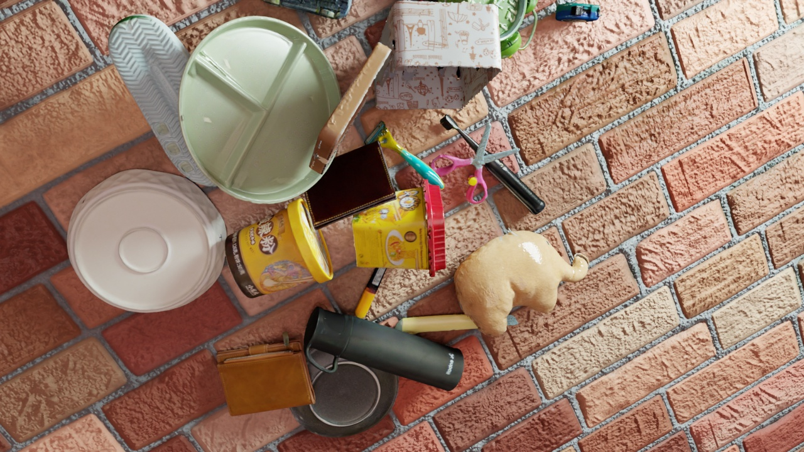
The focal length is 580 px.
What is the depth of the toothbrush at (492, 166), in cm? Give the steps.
Edges: (443, 116), (541, 210)
Real span parallel to the image plane ≈ 20.4 cm
Span in pixels = √((541 - 443)² + (210 - 116)²) = 136 px
Depth = focal length · real span / span in pixels = 580 · 20.4 / 136 = 87.0 cm
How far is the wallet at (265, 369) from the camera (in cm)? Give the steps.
Edges: (222, 387), (307, 365)
Real span parallel to the image plane ≈ 13.1 cm
Span in pixels = √((307 - 222)² + (387 - 365)²) = 88 px
Depth = focal length · real span / span in pixels = 580 · 13.1 / 88 = 86.3 cm
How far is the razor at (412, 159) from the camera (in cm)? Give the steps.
Edges: (367, 137), (444, 184)
Real span parallel to the image plane ≈ 13.0 cm
Span in pixels = √((444 - 367)² + (184 - 137)²) = 90 px
Depth = focal length · real span / span in pixels = 580 · 13.0 / 90 = 83.8 cm
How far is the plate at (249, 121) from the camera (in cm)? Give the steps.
Edges: (259, 16), (259, 204)
Real span parallel to the image plane ≈ 23.8 cm
Span in pixels = 204 - 16 = 188 px
Depth = focal length · real span / span in pixels = 580 · 23.8 / 188 = 73.4 cm
